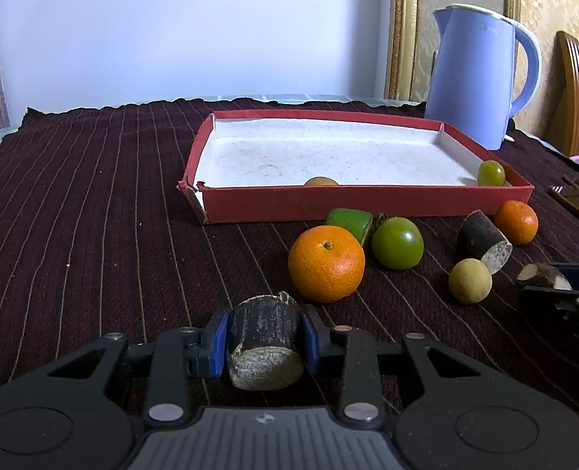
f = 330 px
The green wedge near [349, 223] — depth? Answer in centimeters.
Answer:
20.2 centimeters.
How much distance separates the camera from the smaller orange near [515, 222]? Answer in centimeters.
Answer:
23.1 centimeters.
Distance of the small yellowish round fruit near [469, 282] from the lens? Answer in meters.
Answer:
0.177 meters.
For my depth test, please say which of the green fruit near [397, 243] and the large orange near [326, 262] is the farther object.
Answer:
The green fruit.
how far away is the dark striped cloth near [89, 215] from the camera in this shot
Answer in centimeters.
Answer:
23.9 centimeters.
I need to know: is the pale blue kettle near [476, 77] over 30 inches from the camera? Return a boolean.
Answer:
False
